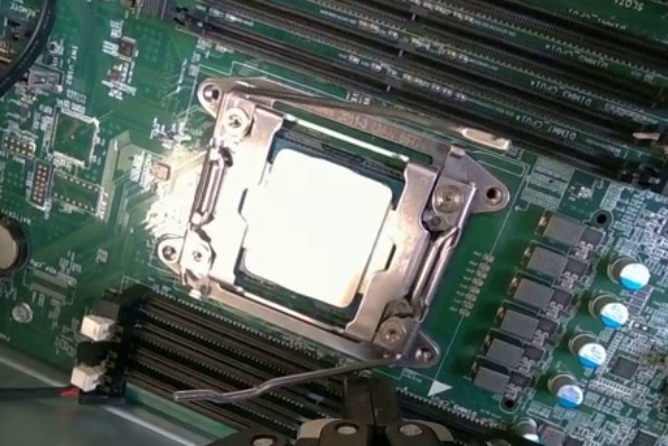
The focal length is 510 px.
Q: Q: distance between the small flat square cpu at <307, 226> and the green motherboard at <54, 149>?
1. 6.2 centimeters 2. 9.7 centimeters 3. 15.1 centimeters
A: 2.
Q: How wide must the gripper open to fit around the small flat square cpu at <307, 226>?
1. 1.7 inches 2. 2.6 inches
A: 1.
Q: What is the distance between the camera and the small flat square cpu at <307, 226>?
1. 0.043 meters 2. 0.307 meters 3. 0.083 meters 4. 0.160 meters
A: 4.
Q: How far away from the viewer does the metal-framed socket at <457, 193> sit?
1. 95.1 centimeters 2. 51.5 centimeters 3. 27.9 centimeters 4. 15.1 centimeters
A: 4.
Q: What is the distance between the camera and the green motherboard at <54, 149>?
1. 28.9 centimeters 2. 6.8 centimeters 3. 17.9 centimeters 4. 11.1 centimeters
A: 3.
